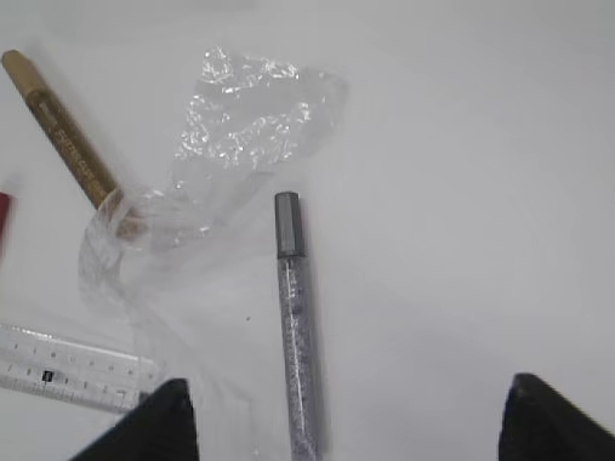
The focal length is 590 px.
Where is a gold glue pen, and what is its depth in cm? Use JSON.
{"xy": [63, 127], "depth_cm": 31.3}
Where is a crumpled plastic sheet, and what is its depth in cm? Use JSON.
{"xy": [221, 146], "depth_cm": 31.0}
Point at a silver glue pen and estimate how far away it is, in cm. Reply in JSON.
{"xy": [296, 334], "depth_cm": 27.4}
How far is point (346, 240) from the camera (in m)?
0.29
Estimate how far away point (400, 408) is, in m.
0.27
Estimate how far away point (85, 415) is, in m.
0.30
